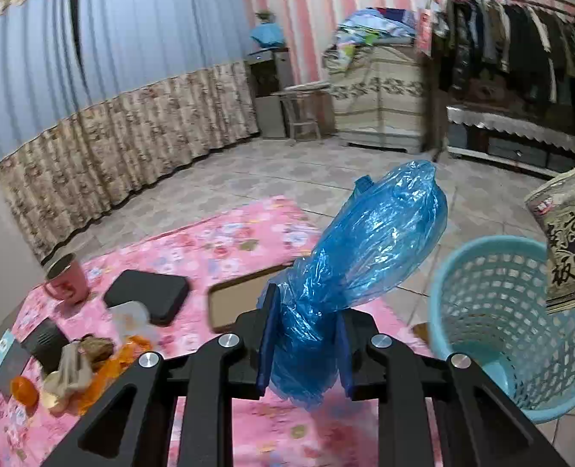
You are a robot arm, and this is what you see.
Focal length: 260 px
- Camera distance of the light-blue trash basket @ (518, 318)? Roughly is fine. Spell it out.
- twenty-eight centimetres
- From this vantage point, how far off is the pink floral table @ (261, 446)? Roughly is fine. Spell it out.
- sixteen centimetres
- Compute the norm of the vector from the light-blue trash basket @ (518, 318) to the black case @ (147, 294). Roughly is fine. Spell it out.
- fifty-six centimetres
